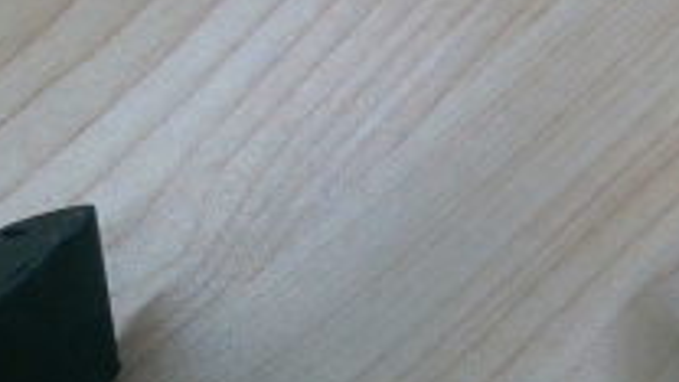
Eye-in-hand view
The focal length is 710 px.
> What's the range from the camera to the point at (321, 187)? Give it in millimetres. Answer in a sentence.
The estimated depth of the point at (321, 187) from the camera is 111mm.
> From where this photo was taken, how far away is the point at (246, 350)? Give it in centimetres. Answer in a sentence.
The point at (246, 350) sits 9.9cm from the camera.
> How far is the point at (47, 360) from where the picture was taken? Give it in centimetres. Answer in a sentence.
From the lens, the point at (47, 360) is about 7.1cm away.
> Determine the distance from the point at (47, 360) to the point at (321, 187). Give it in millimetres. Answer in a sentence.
The distance separating the point at (47, 360) and the point at (321, 187) is roughly 51mm.
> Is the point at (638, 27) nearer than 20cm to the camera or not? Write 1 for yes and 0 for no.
1
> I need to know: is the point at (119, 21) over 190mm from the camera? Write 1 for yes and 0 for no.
0
